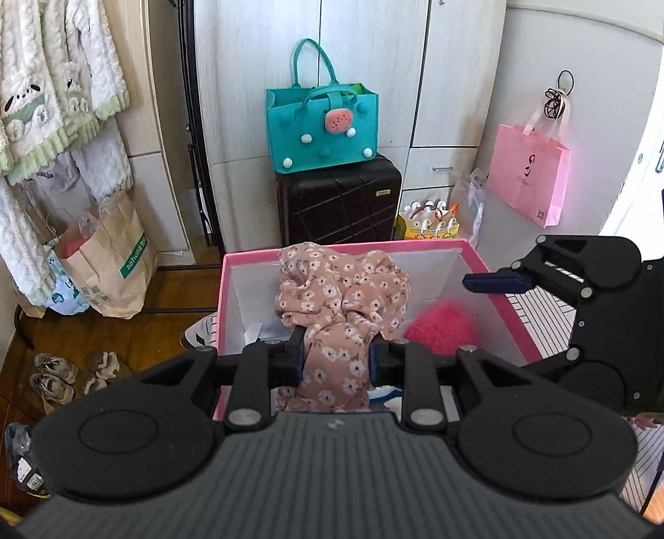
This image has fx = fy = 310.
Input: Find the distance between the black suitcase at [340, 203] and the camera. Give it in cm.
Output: That's 85.7 cm.
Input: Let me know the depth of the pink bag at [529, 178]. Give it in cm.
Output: Depth: 83.1 cm.
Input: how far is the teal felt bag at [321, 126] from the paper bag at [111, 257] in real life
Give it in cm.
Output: Roughly 71.2 cm in a straight line.
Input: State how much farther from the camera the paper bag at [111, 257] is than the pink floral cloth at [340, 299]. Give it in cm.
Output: Around 59.8 cm deeper.
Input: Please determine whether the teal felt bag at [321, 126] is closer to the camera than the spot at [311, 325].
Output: no
